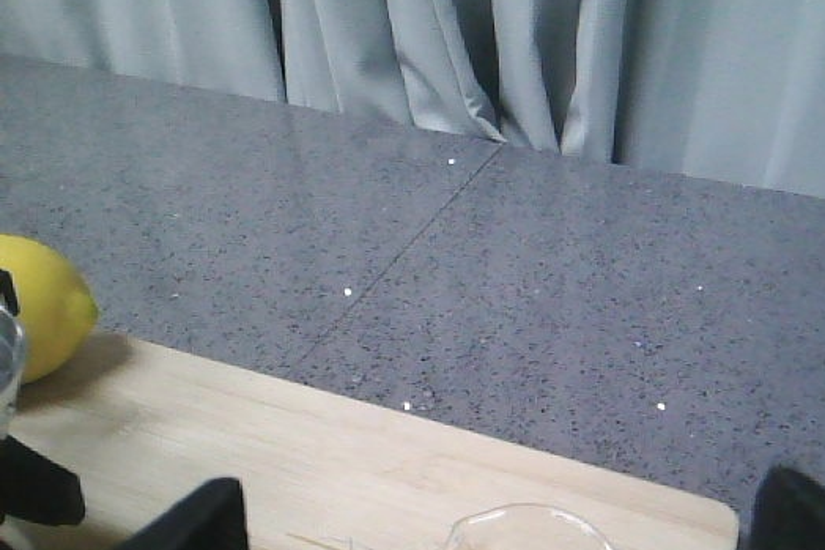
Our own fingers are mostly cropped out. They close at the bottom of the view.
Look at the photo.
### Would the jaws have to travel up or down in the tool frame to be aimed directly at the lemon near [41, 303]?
down

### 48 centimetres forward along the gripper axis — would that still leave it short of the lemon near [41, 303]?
No

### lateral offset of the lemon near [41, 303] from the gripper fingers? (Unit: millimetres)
left by 185

